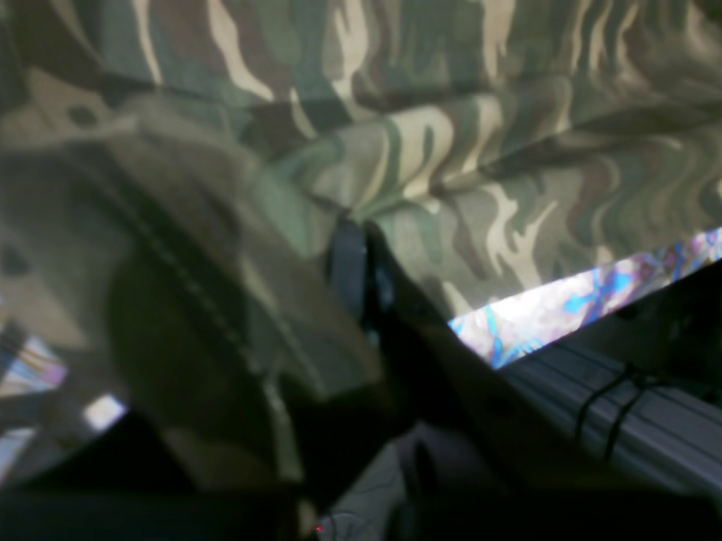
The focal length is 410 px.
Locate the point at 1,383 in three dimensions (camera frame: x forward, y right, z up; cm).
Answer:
(12.8, -11.9, -3.7)

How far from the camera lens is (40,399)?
134 mm

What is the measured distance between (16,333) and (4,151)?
0.059 meters

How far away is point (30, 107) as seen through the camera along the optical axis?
0.348 ft

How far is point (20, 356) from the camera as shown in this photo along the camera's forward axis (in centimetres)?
12.8

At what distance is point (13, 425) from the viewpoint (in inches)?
5.22

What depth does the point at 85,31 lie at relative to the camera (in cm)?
10.8

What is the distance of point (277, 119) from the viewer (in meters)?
0.137

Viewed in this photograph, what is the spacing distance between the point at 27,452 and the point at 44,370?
32 mm

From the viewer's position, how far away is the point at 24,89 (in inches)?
4.12

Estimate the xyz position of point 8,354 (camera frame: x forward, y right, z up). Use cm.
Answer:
(12.6, -11.4, -2.7)

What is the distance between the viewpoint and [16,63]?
0.102 metres

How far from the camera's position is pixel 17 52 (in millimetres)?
102

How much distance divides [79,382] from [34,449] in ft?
0.097

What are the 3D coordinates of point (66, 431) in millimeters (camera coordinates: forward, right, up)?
(135, -102, -56)

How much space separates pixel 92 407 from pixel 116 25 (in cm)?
12.1
